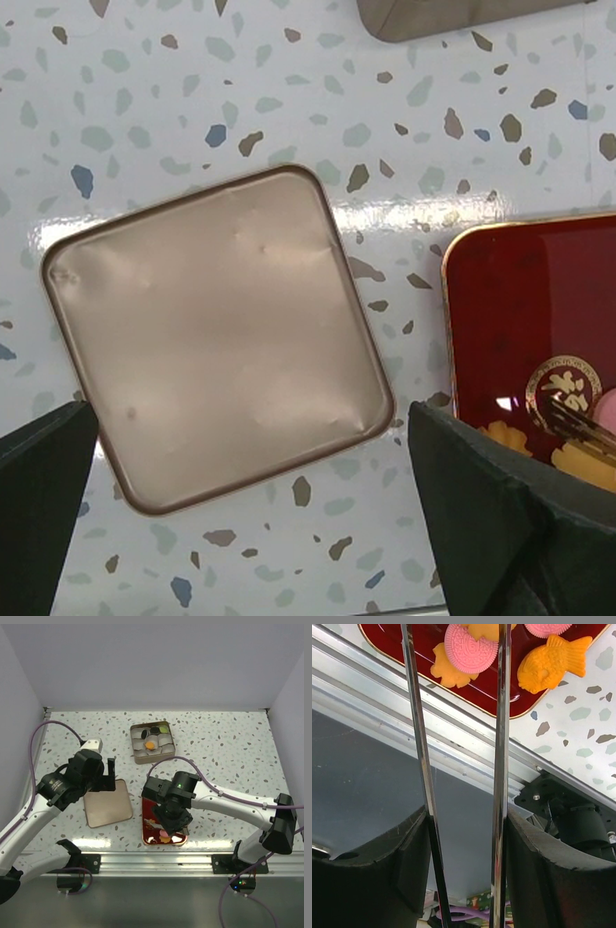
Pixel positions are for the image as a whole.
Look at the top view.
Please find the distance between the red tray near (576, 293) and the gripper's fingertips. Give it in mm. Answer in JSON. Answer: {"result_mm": 308}
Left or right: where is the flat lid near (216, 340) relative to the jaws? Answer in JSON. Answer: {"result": "left"}
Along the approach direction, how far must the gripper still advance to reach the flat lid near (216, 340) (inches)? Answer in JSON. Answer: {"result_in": 5.7}
